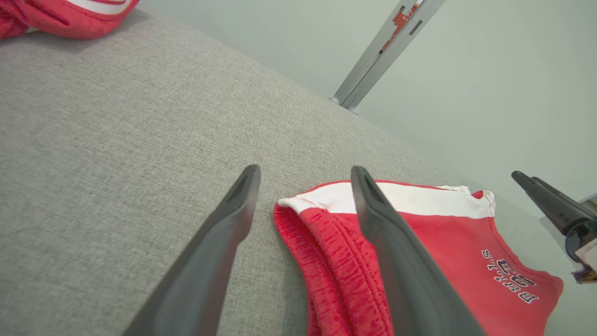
### Of the two, the point at (343, 232) and the point at (240, 22), which is closest to the camera?
point at (343, 232)

### Check whether the distance from the camera to the point at (397, 141) is below 20cm. Yes or no?
No

### At what distance from the camera does the point at (476, 129) appear (cm)? Leave out the unit.
66.1

### How far is the point at (111, 19) beyond the point at (175, 149) as seen from the camera (cm)? Leave out the unit.
3.7

### distance camera the point at (285, 284)
Report lengths in cm. Leave out the unit.
13.6

### how far is it the point at (240, 22) to the point at (476, 129)
Report lengths in cm. Leave out the unit.
72.0

